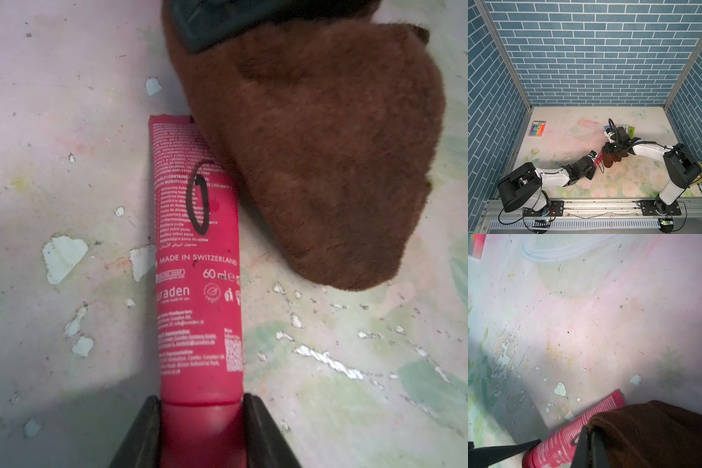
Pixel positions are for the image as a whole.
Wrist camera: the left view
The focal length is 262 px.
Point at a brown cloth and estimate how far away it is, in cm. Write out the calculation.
Location: (322, 162)
Endpoints: (209, 145), (437, 145)
Apparent size = 437 - 209 = 228 px
Actual size: about 8.0 cm
Depth = focal length * actual size / apparent size = 262 * 8.0 / 228 = 9.2 cm
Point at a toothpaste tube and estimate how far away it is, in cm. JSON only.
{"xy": [197, 284], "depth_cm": 9.6}
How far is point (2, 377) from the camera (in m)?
0.098
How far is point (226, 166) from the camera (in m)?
0.111
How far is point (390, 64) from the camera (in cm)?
8.0
